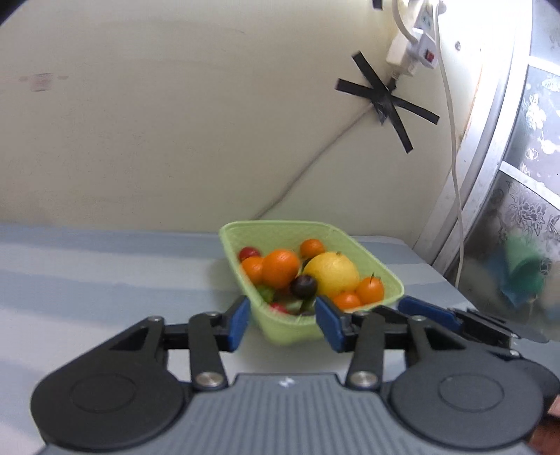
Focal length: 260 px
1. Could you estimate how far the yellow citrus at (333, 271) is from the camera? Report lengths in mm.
259
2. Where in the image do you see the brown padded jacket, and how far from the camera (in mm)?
no brown padded jacket in view
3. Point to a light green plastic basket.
(394, 280)
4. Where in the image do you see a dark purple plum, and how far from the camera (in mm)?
(305, 285), 243 millimeters
